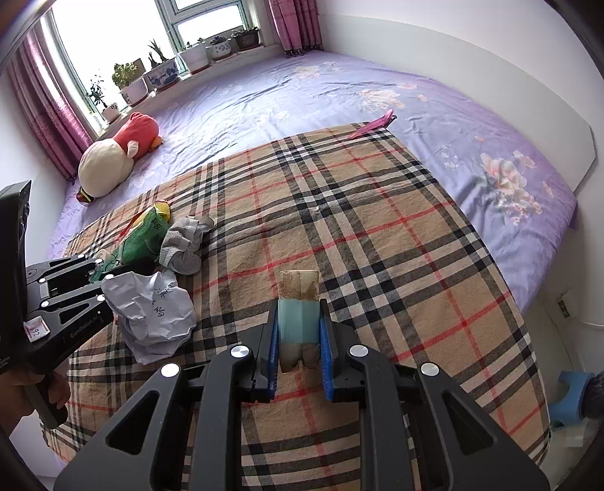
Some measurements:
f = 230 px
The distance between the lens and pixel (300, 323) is 10.0 centimetres.
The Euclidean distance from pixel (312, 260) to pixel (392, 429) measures 12.0 centimetres.
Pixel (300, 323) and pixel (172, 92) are 175.8 centimetres apart.
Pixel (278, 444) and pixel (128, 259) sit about 17.7 centimetres from each other.
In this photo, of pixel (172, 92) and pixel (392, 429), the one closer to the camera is pixel (392, 429).
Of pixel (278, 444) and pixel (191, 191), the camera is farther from pixel (191, 191).
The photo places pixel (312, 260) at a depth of 15.6 centimetres.
